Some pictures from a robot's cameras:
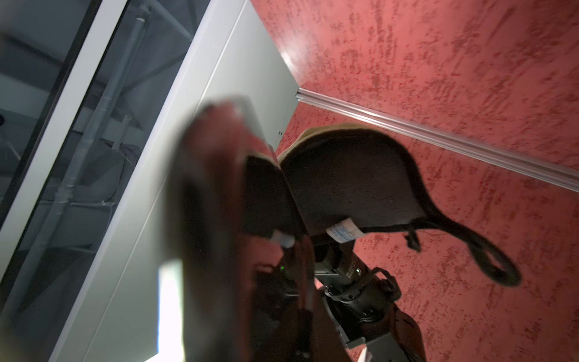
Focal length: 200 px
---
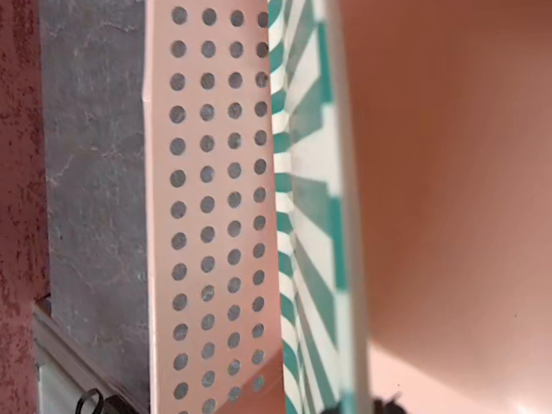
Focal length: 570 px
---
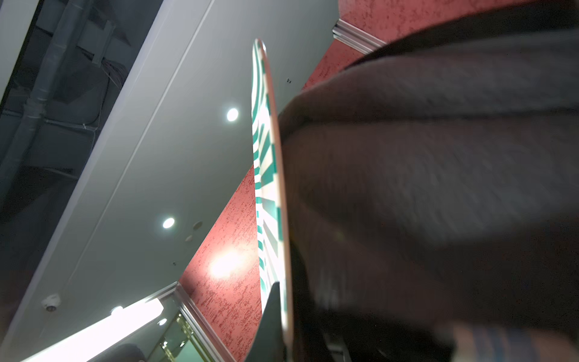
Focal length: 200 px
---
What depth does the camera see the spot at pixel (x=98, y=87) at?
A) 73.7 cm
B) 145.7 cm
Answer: B
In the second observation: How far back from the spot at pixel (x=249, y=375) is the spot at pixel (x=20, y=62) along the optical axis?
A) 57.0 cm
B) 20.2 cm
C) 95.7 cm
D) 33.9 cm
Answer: D
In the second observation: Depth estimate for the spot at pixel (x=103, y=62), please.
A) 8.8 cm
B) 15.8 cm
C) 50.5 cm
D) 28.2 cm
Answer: C
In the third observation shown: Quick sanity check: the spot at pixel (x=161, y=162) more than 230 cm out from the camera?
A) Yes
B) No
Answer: B
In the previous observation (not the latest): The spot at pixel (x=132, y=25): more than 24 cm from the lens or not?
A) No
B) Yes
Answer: B
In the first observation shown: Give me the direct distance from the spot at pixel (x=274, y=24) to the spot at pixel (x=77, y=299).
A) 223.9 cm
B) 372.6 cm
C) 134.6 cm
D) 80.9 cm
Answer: A
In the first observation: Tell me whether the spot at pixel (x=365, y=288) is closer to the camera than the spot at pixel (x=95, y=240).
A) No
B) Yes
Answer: B
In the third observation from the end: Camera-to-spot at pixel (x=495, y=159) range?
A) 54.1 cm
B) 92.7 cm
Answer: A
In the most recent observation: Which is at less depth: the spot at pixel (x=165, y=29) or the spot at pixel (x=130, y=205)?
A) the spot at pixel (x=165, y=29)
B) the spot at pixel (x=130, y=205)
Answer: A
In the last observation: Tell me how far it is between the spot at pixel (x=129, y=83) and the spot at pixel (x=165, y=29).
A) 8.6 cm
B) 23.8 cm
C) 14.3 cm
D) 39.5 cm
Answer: D
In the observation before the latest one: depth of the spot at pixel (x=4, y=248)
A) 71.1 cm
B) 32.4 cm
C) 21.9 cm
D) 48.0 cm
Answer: A
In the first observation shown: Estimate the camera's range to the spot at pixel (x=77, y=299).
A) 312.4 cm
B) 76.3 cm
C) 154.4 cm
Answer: C
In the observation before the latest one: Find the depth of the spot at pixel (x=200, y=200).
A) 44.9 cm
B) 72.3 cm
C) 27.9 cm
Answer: C
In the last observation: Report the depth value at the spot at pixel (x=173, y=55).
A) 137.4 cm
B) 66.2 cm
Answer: A
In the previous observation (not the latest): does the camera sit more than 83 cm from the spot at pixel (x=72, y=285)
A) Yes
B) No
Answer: B
